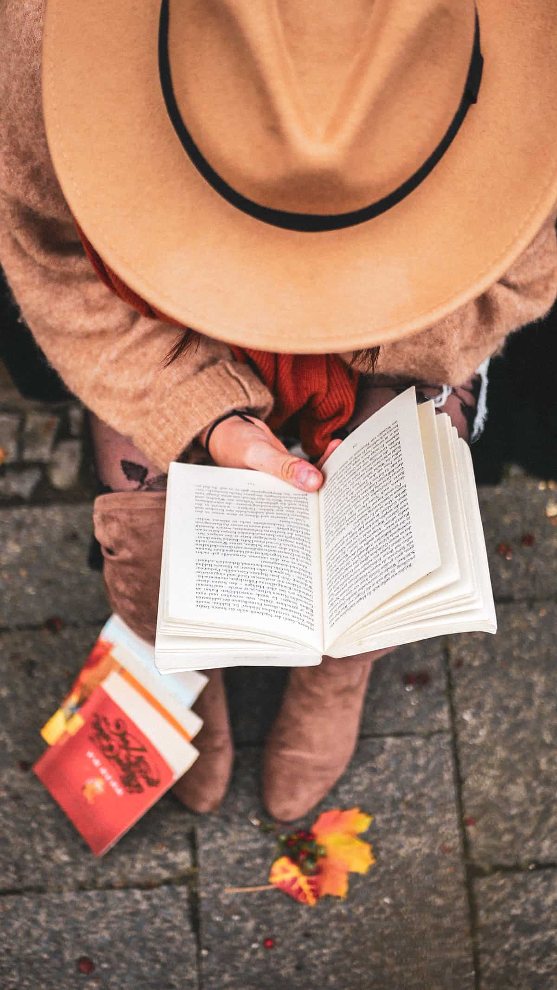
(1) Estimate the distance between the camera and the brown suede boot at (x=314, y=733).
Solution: around 102.7 cm
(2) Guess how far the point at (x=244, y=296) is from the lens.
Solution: around 69.2 cm
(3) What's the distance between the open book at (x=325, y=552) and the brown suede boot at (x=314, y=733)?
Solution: around 29.2 cm
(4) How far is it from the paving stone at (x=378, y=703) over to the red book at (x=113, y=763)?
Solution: around 28.5 cm
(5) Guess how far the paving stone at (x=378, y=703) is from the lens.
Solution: around 110.4 cm
